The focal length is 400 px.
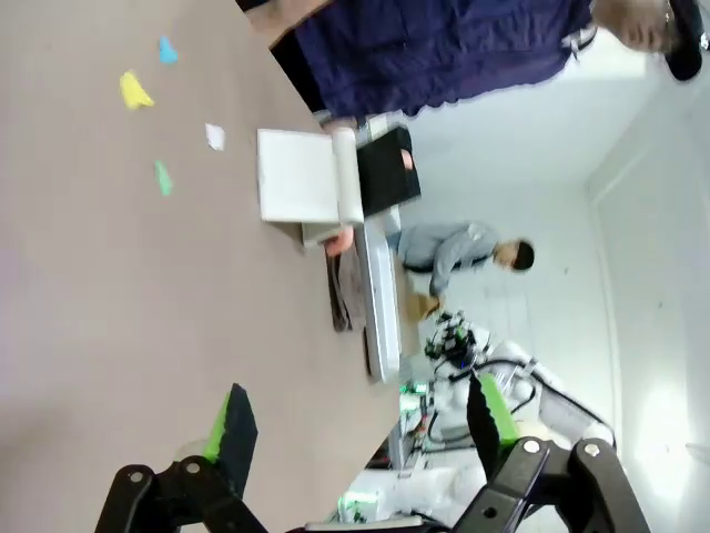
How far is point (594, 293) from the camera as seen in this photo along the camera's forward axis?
12.868 feet

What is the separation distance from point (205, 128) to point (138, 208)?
4.76 inches

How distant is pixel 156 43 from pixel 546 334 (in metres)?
4.400

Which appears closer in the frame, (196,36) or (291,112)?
(196,36)

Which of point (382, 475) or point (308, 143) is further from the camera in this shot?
point (382, 475)

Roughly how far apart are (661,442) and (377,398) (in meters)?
3.268

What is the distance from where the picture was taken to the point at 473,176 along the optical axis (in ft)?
13.182

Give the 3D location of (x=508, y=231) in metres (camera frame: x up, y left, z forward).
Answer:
(0.627, -1.637, 4.273)

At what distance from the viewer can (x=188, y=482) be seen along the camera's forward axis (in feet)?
0.293

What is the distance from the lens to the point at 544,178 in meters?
3.936

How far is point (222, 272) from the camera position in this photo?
1.034 feet

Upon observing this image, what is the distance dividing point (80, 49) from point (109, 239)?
118 mm

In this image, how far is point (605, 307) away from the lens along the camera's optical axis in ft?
12.653

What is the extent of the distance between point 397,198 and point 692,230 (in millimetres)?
2932

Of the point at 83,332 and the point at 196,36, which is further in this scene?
the point at 196,36

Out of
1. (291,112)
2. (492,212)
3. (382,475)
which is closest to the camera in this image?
(291,112)

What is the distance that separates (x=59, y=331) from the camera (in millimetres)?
152

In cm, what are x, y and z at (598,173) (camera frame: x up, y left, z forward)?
(121.8, -252.7, 367.9)

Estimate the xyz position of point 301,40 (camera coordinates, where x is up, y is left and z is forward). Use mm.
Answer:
(421, 105, 591)

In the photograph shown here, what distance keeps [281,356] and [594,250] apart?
4.496 meters

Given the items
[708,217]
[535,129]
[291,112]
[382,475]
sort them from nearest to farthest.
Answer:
[291,112], [382,475], [708,217], [535,129]

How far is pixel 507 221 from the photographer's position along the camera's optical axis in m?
4.288

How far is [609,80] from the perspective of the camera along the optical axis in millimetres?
2311
